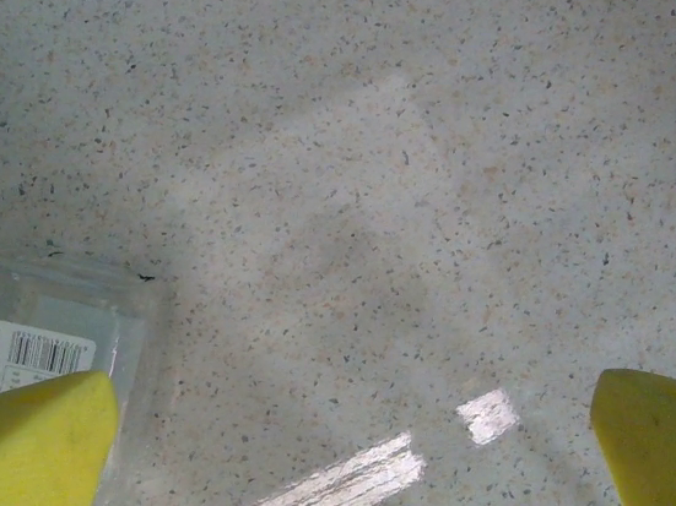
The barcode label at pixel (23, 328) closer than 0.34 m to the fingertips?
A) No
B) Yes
B
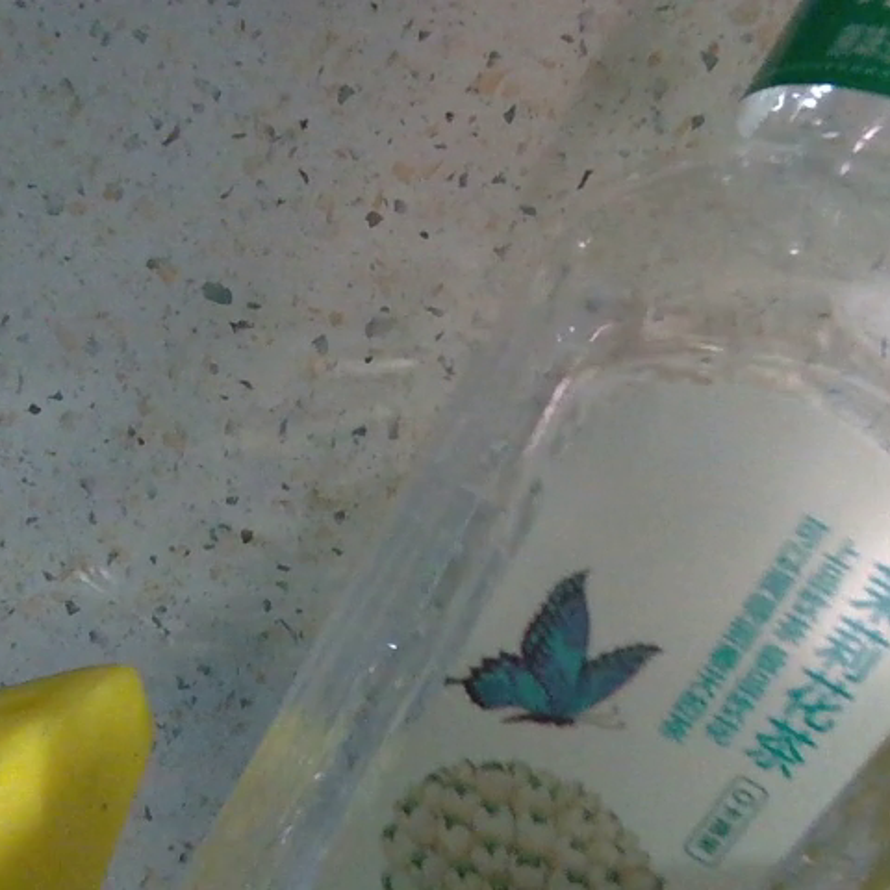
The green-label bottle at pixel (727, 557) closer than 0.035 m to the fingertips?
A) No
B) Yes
A
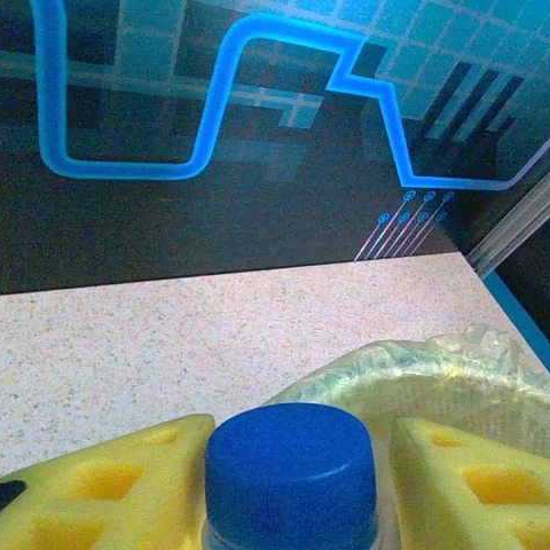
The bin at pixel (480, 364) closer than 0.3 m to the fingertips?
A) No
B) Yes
B
